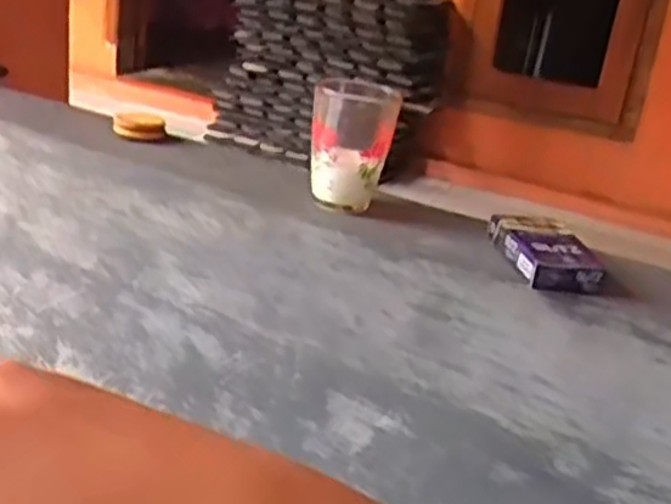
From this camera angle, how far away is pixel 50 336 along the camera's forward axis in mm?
801

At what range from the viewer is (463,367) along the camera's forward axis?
62.4 cm

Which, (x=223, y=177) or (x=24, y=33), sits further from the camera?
(x=24, y=33)

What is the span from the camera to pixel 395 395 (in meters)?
0.655

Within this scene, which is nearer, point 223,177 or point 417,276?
point 417,276

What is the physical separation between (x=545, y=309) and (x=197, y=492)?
0.443 metres

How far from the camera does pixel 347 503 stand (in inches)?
7.87

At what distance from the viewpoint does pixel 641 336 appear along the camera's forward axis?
561mm

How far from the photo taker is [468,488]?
2.111 feet

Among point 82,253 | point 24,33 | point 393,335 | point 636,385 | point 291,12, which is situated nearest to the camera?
point 636,385

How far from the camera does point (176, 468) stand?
17.8 cm

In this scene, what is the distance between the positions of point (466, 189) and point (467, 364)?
1.632 m

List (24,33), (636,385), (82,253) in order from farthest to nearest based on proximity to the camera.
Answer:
(24,33), (82,253), (636,385)

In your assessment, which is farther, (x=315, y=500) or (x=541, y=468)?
(x=541, y=468)

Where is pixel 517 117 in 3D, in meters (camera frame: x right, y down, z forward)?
(0.480, -0.355, 2.283)

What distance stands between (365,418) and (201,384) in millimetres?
154

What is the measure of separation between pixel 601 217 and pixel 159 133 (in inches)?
63.16

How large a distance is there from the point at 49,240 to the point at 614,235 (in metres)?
1.676

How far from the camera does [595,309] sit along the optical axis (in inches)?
22.38

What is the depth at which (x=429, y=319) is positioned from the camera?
2.061 ft

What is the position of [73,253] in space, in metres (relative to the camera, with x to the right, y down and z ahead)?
(-0.235, 0.002, 0.761)

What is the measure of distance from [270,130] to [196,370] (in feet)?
5.295

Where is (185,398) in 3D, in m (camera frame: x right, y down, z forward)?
(-0.132, 0.129, 0.749)
